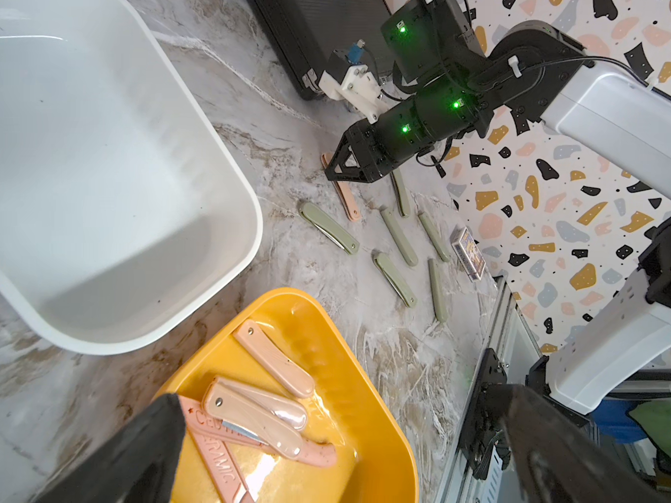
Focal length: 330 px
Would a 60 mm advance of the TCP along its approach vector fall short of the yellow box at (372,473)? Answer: Yes.
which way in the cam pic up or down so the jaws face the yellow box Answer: Down.
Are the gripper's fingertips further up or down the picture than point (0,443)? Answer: Up.
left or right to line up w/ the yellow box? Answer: Right.
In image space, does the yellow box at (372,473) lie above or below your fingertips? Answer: Below.
